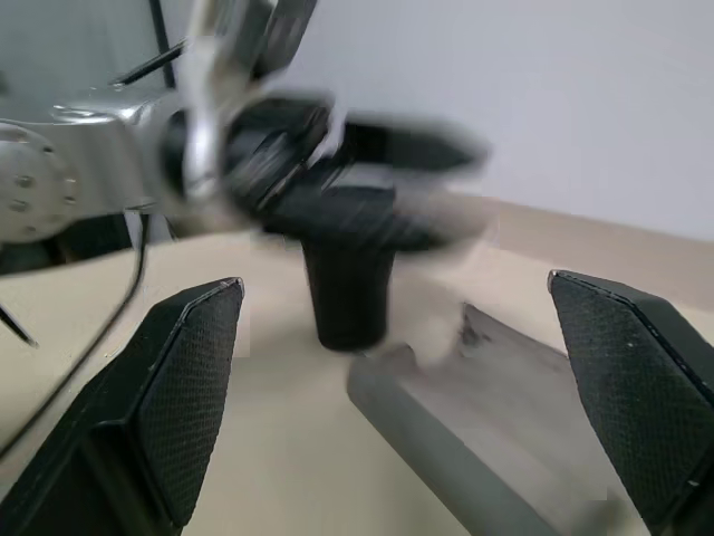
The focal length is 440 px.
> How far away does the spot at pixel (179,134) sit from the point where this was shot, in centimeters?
19.8 cm
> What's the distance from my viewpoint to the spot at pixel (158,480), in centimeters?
6.2 cm
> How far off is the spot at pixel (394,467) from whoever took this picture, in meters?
0.239 m
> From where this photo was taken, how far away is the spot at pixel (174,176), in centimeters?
20.2 cm
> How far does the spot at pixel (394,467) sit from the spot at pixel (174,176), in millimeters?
187 mm
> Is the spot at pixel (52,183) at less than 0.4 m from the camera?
Yes
